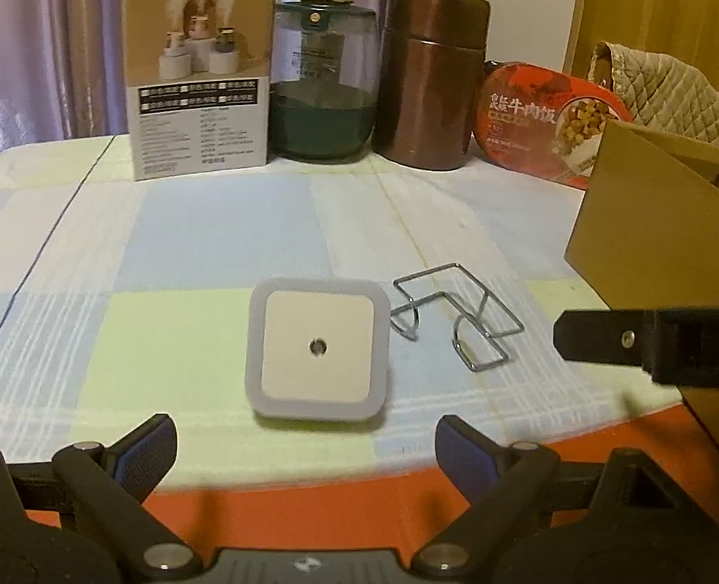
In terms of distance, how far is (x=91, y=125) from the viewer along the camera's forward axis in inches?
43.31

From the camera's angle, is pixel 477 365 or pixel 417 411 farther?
pixel 477 365

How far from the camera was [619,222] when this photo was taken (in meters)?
0.313

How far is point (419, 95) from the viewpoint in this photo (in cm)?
45.1

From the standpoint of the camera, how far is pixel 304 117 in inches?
16.99

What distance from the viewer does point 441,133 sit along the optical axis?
1.556 feet

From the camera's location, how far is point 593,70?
571 mm

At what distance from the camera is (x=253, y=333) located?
0.206m

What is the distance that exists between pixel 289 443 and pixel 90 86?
1.240m

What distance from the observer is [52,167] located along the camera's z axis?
40.5 centimetres

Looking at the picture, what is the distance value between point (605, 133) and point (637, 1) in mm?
451

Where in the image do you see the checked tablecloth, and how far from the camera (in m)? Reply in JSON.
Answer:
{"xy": [79, 258], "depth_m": 0.295}

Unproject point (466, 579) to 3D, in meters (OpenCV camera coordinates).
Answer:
(0.016, 0.041, 0.057)

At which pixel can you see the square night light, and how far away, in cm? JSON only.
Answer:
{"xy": [317, 355], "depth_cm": 21.0}

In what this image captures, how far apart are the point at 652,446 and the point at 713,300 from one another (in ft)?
0.319

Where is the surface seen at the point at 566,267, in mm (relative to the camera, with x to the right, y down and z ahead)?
(175, -22, 372)

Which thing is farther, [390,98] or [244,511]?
[390,98]

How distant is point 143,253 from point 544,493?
30.2 cm

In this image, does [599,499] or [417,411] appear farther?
[417,411]
